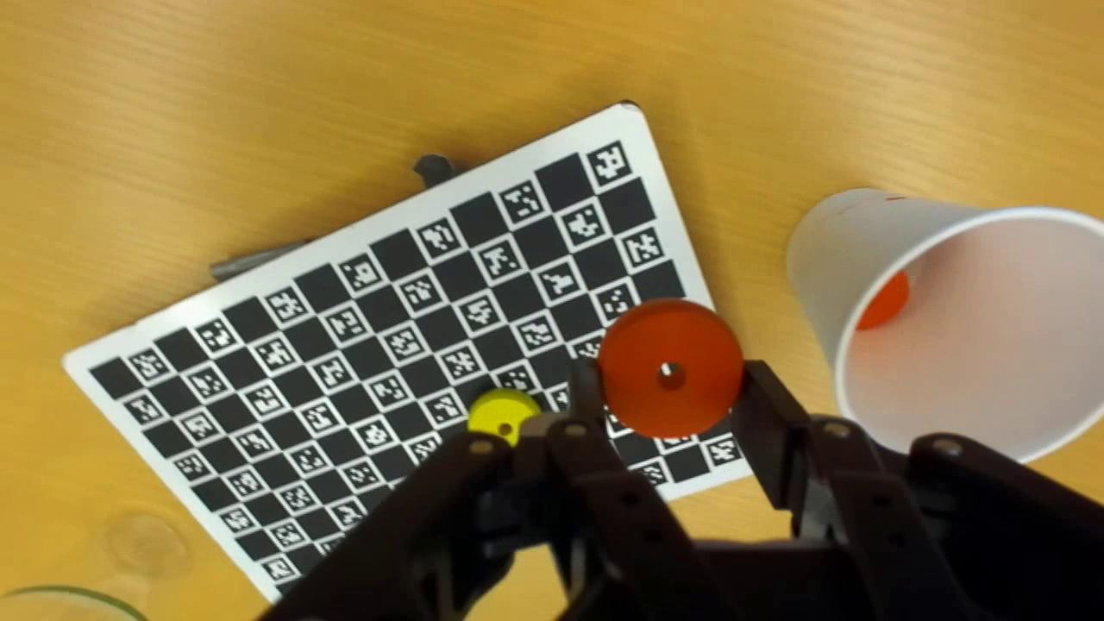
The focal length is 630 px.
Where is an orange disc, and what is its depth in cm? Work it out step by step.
Position in the image: (668, 352)
Endpoints: (658, 300), (685, 435)
Size in the image = √((685 - 658)² + (435 - 300)²) = 138 px
Physical size ≈ 3.6 cm
Depth = focal length × physical size / size in the image = 630 × 3.6 / 138 = 16.4 cm
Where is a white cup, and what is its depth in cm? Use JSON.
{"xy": [979, 367], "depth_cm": 23.4}
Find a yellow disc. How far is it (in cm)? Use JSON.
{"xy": [504, 406], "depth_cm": 30.2}
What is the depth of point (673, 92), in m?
0.268
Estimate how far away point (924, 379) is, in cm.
24.7
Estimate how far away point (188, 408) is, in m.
0.318
